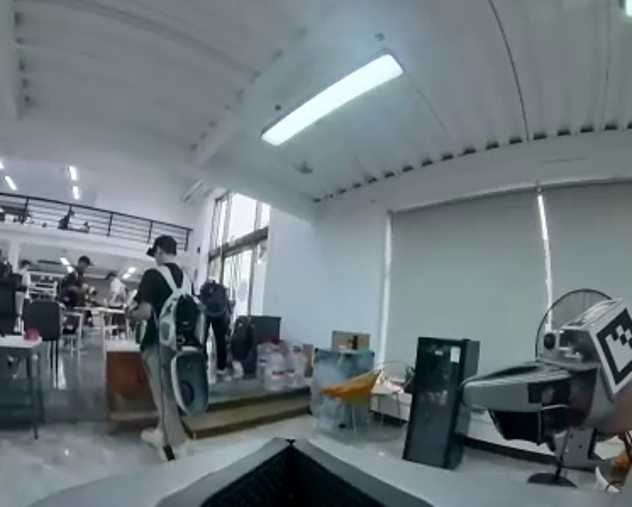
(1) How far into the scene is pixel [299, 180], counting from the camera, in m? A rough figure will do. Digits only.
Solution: 3.6
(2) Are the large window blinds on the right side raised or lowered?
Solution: The blinds are lowered.
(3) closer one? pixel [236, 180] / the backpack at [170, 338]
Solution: backpack at [170, 338]
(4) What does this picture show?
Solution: It shows a large white indoor workspace with people standing among tables and chairs, a railed upper level, and a robot-like machine with a black and white marker on the right.
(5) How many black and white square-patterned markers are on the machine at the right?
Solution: There is one black and white patterned marker visible on the machine.
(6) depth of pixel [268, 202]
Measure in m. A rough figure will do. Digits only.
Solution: 3.6
